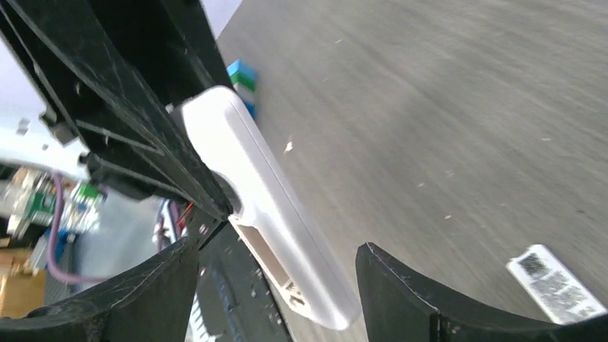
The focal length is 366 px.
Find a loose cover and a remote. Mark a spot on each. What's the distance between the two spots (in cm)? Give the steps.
Loose cover: at (552, 284), depth ≈ 21.1 cm
Remote: at (270, 203), depth ≈ 14.7 cm
Difference across the image ≈ 16.9 cm
Depth difference = 21.1 - 14.7 = 6.4 cm
Distance = √(difference across the image² + depth difference²) = √(16.9² + 6.4²) = 18.1 cm
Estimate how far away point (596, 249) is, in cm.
20.3
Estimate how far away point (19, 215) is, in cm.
69.5
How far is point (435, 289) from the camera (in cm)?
9.1
